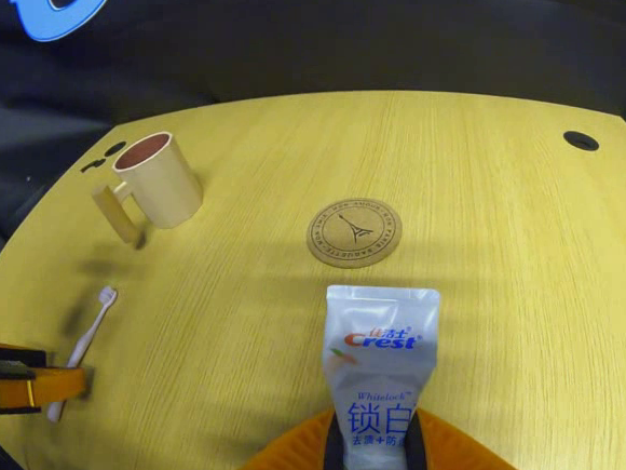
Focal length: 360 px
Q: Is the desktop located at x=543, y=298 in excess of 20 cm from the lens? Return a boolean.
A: True
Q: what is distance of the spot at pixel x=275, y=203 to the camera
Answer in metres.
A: 0.397 m.
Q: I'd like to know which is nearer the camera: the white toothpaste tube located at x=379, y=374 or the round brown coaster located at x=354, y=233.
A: The white toothpaste tube.
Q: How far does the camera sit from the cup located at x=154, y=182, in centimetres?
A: 35.0 cm.
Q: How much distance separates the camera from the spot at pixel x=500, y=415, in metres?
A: 0.184 m.
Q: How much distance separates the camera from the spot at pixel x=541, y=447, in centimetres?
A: 15.7 cm.
